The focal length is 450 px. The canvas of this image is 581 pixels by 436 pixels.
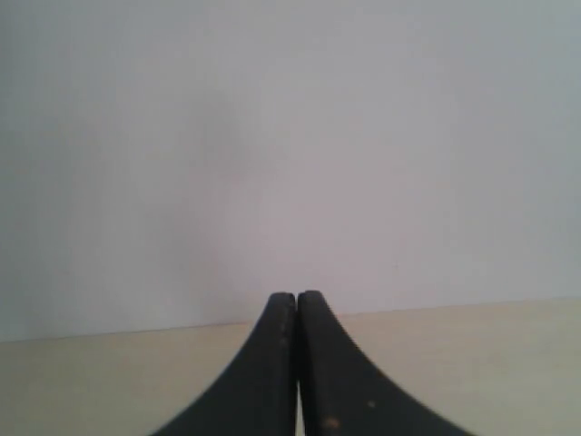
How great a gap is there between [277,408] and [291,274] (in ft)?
2.15

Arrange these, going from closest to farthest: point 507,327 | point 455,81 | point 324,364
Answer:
point 324,364, point 455,81, point 507,327

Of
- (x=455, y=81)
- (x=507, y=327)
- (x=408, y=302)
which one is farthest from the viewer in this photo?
(x=408, y=302)

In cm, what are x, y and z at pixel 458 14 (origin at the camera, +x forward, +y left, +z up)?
(56.2, -21.1, 23.2)

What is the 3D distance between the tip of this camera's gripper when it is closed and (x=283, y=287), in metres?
0.62

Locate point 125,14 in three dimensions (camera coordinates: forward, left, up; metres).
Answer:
(0.590, 0.213, 0.243)

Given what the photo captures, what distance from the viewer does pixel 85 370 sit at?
27.51 inches

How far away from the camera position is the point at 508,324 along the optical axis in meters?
0.66

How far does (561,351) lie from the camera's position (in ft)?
1.95

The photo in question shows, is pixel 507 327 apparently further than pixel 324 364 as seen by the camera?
Yes

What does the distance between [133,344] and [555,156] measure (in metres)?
0.70

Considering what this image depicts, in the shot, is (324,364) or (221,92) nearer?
(324,364)

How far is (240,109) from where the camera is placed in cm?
62.6

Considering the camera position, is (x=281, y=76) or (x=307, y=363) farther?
(x=281, y=76)

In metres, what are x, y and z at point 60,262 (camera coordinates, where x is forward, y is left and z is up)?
(0.739, 0.375, -0.102)

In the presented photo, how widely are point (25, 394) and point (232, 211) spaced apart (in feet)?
1.32

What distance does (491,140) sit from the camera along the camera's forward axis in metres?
0.61

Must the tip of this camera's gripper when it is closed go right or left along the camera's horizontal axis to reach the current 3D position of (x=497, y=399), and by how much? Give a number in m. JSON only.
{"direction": "right", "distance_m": 0.247}

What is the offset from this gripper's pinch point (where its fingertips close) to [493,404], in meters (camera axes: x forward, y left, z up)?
(0.415, -0.240, -0.207)

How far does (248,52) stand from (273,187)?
19.3 centimetres

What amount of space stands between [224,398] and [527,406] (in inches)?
22.71

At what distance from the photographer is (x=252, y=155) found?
649mm

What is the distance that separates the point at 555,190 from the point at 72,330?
0.80 meters

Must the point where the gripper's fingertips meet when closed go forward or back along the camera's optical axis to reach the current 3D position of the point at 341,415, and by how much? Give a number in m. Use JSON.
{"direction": "back", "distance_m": 0.055}

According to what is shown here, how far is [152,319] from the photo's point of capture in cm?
76.9

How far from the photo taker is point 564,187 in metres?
0.63

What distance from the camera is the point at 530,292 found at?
2.294 feet
